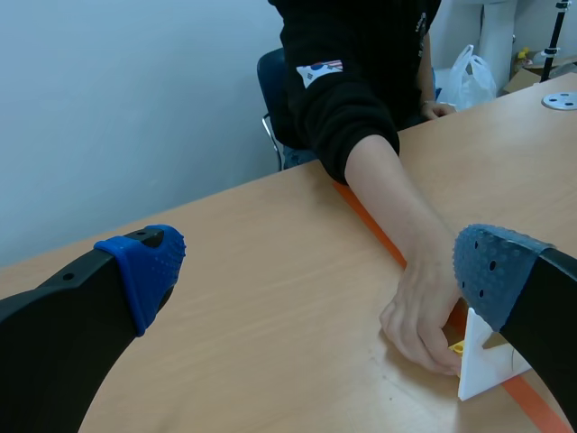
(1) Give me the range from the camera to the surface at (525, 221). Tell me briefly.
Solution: Measured from the camera, the surface at (525, 221) is 436 mm away.
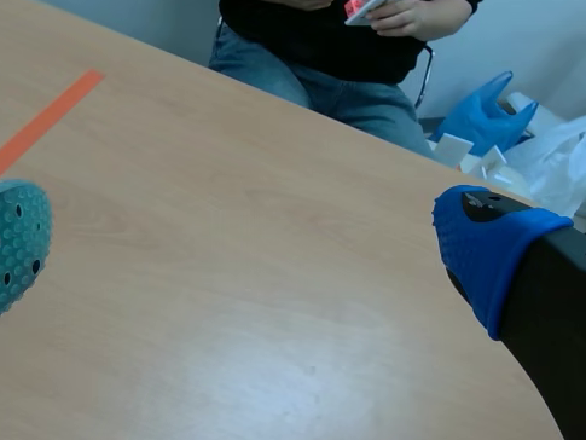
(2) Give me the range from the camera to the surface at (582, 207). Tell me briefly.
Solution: Measured from the camera, the surface at (582, 207) is 1971 mm away.
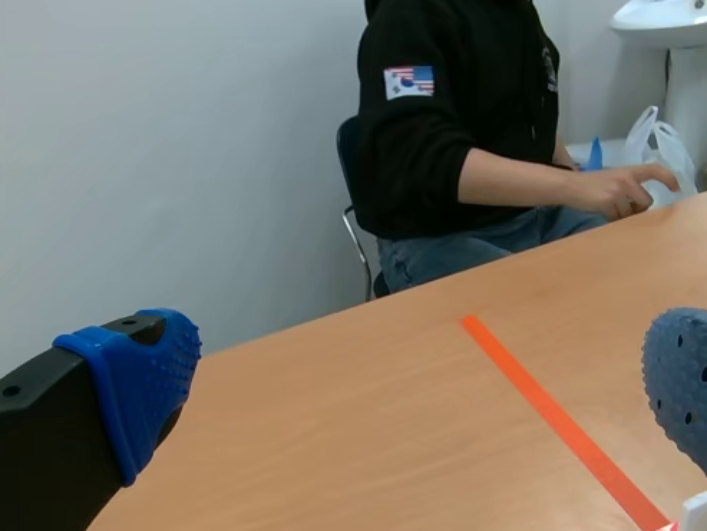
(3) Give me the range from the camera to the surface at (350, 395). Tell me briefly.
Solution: Measured from the camera, the surface at (350, 395) is 530 mm away.
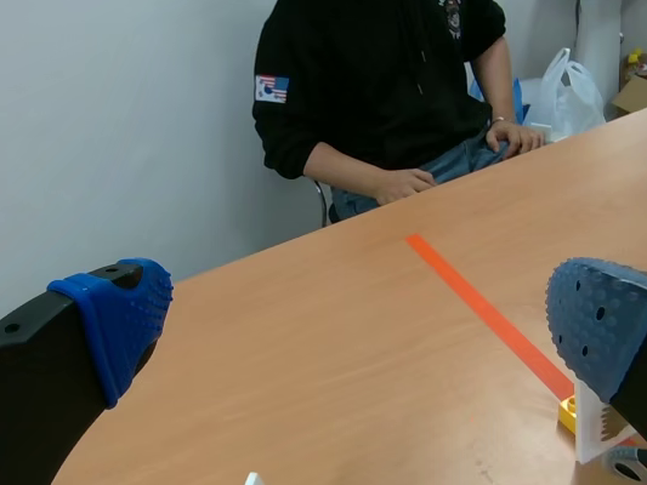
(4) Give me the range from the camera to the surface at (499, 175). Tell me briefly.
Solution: Measured from the camera, the surface at (499, 175) is 678 mm away.
